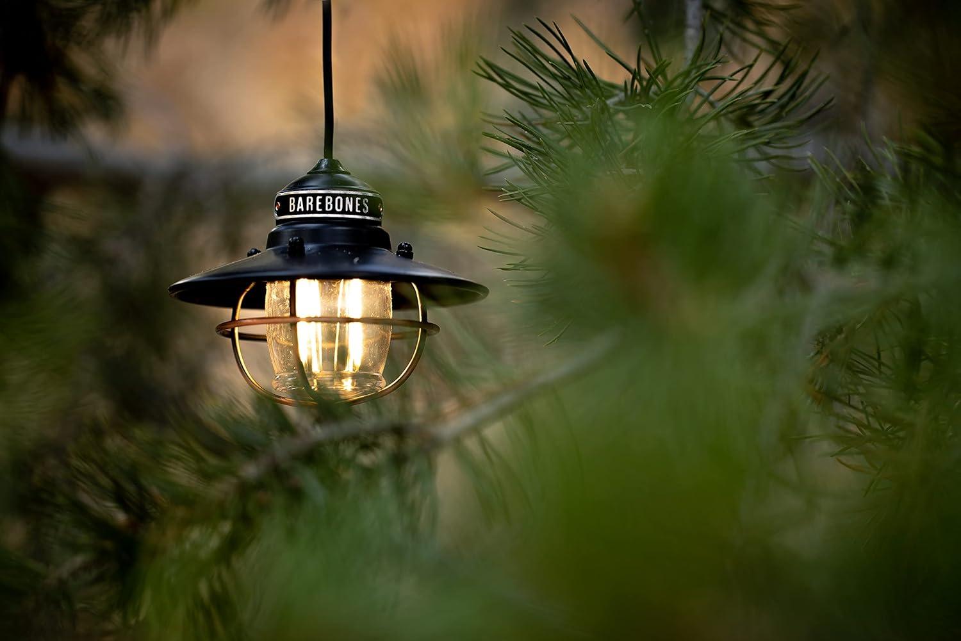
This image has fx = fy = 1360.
Judging by the image, how wide do you think the glass globe is (cm)?
7.8 centimetres

Along whichever side is longest, how long is the lamp top cap (cm)?
6.9 centimetres

Would a ruler show the black metal lamp shade at (328, 254) as wider than 8.2 centimetres? True or false?
true

How long is the brass wire cage physically (cm)?
13.7 centimetres

For the log: distance between the lamp top cap at (328, 198) and the brass wire cage at (293, 319) (cm)?
8.7 centimetres

Need depth of the black metal lamp shade at (328, 254) from the camera. (Unit: cm)
84.2 centimetres

